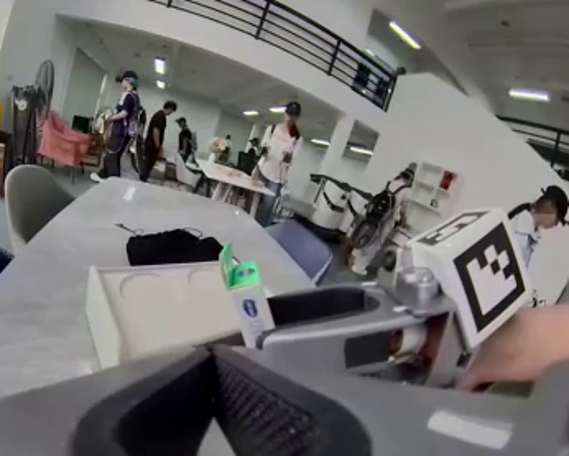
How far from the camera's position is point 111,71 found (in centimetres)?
377.4

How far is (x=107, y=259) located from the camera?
38.3 centimetres

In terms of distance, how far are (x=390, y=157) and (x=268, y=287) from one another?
4.295 metres

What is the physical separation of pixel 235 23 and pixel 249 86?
4.032 ft

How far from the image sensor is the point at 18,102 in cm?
148.5

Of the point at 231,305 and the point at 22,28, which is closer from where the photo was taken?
the point at 231,305

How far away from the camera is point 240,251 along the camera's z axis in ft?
2.256

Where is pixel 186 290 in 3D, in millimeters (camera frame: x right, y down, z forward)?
(-128, 86, 307)

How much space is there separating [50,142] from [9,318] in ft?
10.351

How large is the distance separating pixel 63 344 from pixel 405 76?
17.754 ft

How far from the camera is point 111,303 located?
0.215 meters

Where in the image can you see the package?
(242, 293)

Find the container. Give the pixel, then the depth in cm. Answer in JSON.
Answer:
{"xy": [152, 311], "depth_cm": 24.2}

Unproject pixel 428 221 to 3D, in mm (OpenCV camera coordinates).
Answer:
(2098, -95, 3614)

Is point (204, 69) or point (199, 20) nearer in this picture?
point (199, 20)

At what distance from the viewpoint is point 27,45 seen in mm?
1465

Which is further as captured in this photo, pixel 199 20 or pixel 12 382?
pixel 199 20

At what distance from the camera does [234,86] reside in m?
4.260

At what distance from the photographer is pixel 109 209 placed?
1.858 feet
